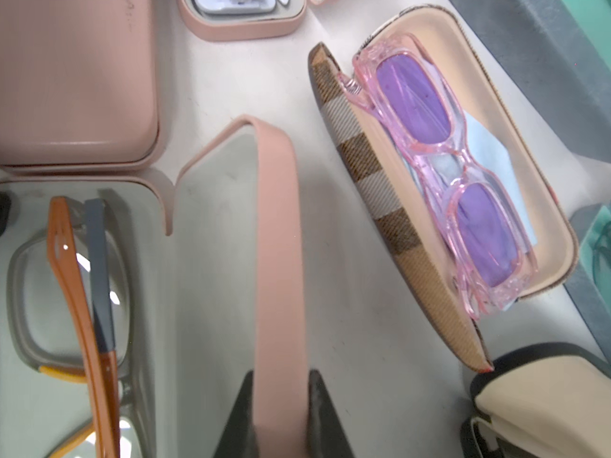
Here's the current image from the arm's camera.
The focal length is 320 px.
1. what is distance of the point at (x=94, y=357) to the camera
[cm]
Depth: 11.0 centimeters.
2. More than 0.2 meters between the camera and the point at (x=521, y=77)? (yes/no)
Yes.
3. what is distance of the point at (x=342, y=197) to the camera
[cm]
18.1 centimeters.
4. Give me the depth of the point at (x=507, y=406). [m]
About 0.185 meters.
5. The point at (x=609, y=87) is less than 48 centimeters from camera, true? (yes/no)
Yes.
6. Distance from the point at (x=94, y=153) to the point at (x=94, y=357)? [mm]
The distance is about 71 millimeters.
